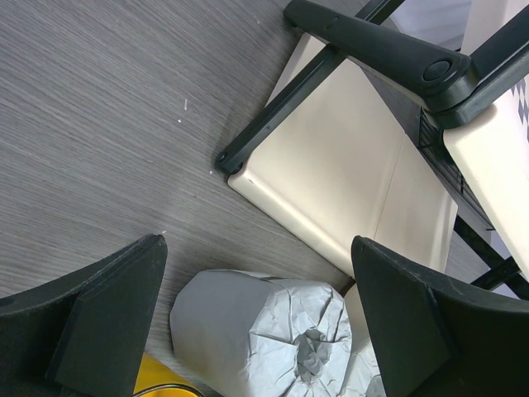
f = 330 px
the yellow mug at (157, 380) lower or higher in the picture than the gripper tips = lower
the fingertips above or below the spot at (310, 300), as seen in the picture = above
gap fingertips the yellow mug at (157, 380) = 5 inches
